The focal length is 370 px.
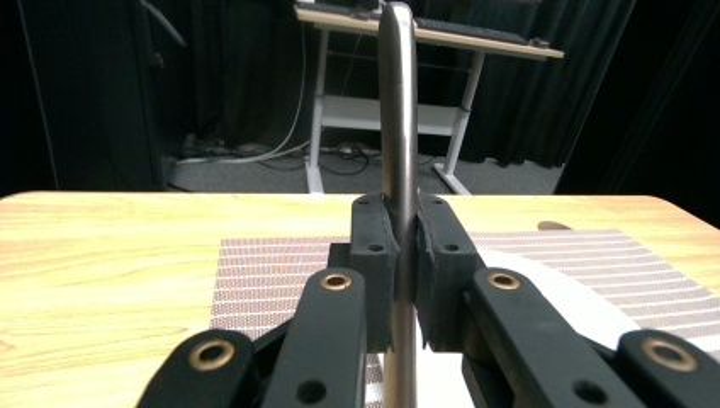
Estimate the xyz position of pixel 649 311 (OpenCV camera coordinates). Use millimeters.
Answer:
(250, 92, 316)

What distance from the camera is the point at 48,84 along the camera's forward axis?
944mm

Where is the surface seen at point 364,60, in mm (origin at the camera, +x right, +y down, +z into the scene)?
(17, -701, 1786)

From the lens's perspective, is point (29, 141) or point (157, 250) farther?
point (29, 141)

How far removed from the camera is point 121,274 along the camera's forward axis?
27.0 cm

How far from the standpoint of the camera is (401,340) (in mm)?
93

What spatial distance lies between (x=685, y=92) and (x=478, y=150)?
112.6 centimetres

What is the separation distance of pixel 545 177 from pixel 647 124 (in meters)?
1.033

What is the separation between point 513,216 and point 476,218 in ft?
0.167

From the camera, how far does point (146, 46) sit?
3.604 ft

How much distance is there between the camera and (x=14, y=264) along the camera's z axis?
264 mm

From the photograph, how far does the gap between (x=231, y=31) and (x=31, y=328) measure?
1701 mm

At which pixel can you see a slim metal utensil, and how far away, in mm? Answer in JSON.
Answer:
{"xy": [399, 111], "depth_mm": 92}

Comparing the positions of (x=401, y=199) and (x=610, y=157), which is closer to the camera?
(x=401, y=199)

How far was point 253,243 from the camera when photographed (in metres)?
0.321

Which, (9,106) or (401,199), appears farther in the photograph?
(9,106)

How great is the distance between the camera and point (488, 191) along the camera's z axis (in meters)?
1.912

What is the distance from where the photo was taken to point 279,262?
12.04 inches
